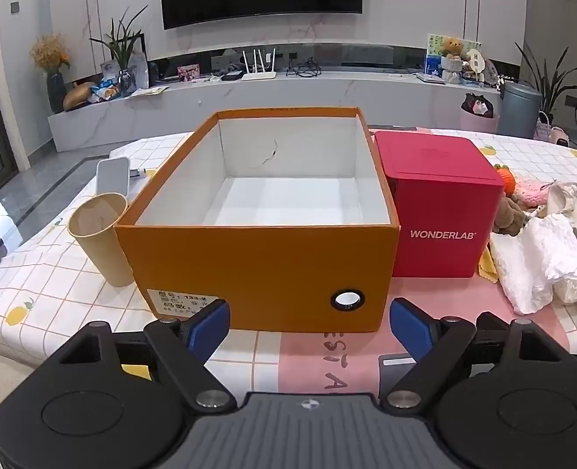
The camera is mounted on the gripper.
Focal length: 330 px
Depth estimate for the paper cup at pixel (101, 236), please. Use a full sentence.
From the viewpoint of this photo, the paper cup at pixel (101, 236) is 27.7 centimetres away.

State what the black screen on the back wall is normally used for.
Watching shows or displaying video.

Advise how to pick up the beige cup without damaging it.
Grip its sides gently, without squeezing.

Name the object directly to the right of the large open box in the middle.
It is a red box with white lettering on it.

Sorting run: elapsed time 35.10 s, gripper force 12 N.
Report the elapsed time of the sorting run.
The elapsed time was 35.10 s.

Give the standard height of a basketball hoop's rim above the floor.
A standard basketball rim is about 3.05 metres (10 feet) above the floor.

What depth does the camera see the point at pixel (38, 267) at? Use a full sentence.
The point at pixel (38, 267) is at a depth of 35.7 centimetres.

